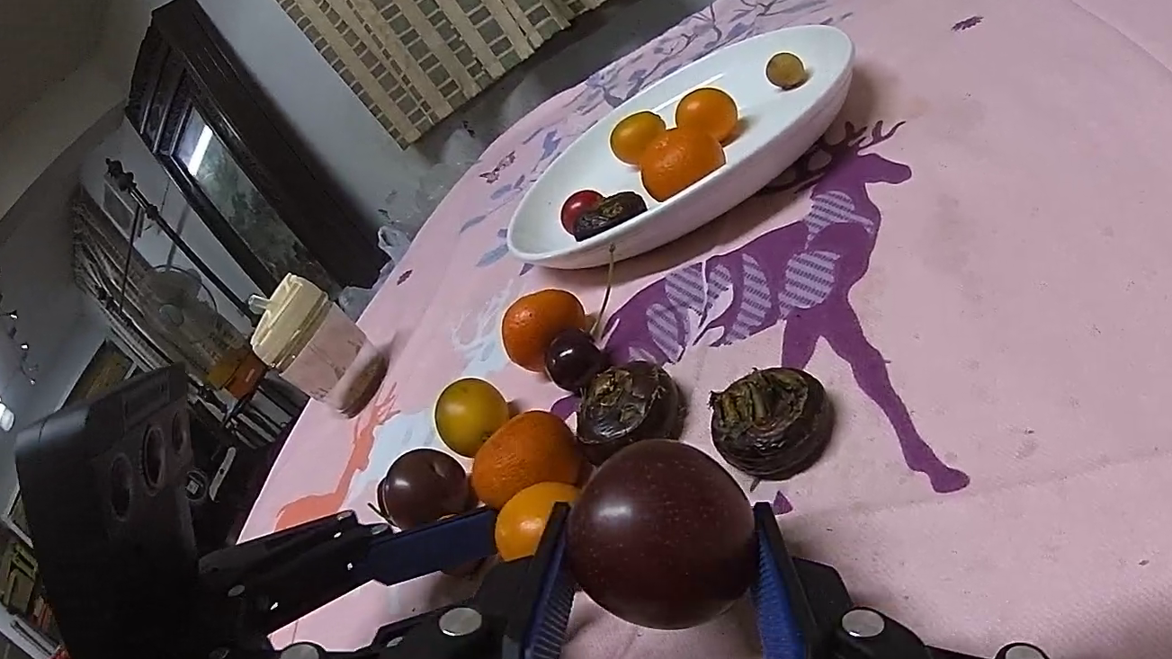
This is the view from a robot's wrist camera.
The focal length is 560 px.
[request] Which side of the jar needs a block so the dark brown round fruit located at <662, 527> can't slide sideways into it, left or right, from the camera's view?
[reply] Right
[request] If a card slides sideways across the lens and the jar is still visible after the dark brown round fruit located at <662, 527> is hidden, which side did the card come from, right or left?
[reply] Right
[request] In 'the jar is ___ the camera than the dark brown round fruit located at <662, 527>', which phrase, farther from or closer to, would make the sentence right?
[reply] Farther from
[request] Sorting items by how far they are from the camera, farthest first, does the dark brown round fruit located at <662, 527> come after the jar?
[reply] Yes
